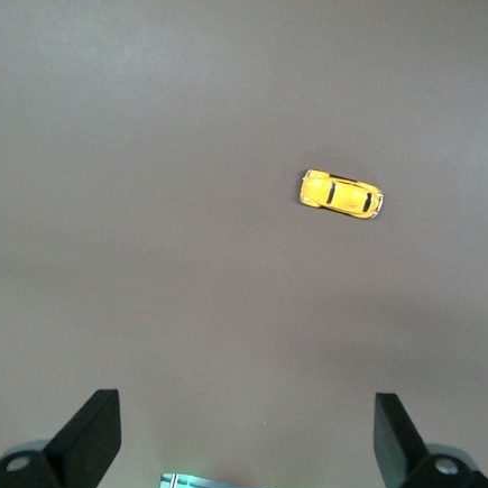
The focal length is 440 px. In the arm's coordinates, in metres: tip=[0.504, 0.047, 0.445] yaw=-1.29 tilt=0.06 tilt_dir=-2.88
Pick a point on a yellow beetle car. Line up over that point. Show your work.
Yellow beetle car: at (348, 196)
Spot straight below the gripper: (269, 230)
Error right in the picture ≈ 0.103 m
Error up in the picture ≈ 0.047 m
Picture right, in the arm's axes = (cos(yaw), sin(yaw)) = (cos(-1.29), sin(-1.29)) = (0.277, -0.961)
Picture up, in the arm's axes = (-sin(yaw), cos(yaw)) = (0.961, 0.277)
Move = error right * picture right + error up * picture up = 0.103 * (0.277, -0.961) + 0.047 * (0.961, 0.277) = (0.074, -0.086) m
Target = tip + move = (0.504, 0.047) + (0.074, -0.086) = (0.578, -0.039) m
Distance to move = sqrt(0.074^2 + (-0.086)^2) = 0.113 m
Lined up already (within 0.02 m)? 0.113 >= 0.02, so no
